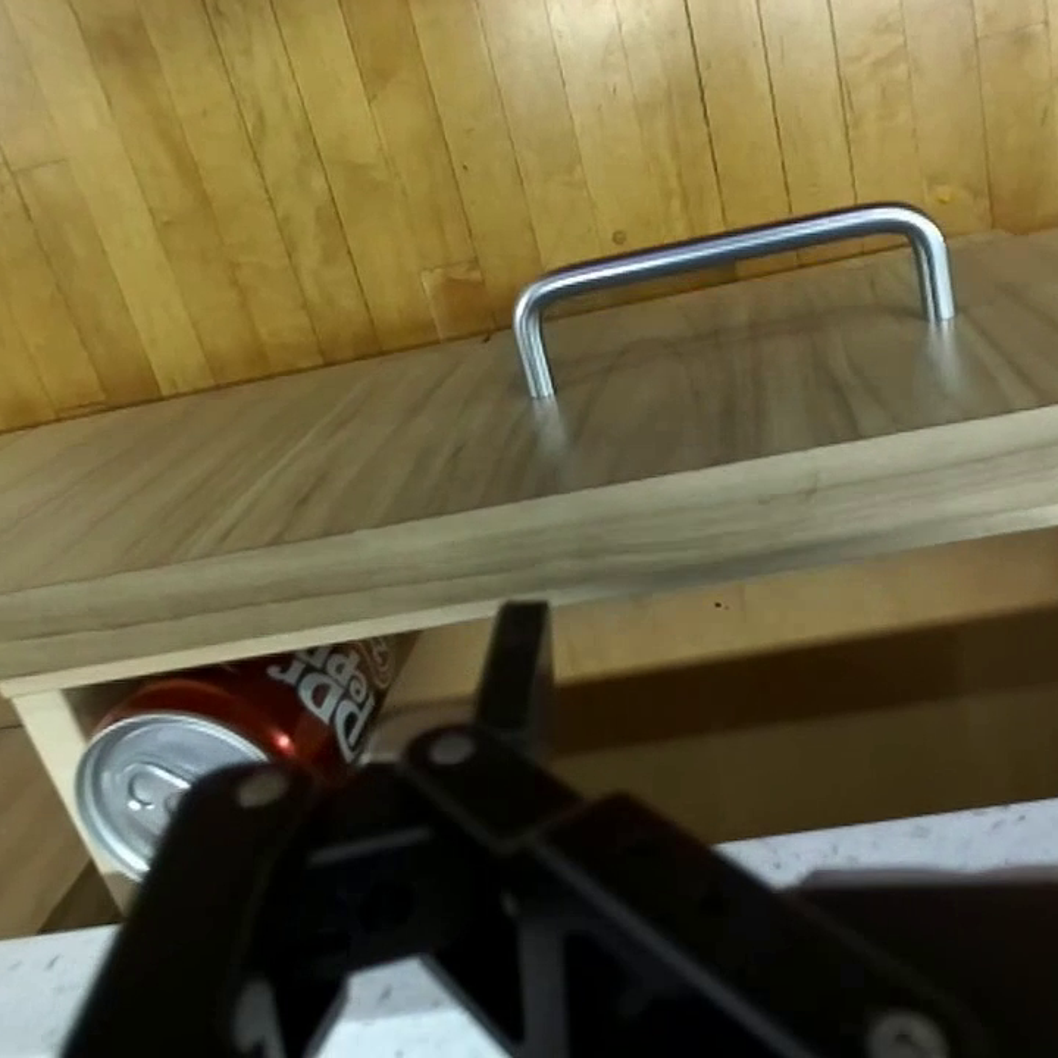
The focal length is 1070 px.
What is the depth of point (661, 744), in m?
0.356
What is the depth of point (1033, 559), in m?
0.324
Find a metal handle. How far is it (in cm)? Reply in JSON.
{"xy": [886, 218], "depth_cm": 25.3}
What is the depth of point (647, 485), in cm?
20.8
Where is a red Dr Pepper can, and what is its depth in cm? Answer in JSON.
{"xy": [279, 707], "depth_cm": 25.5}
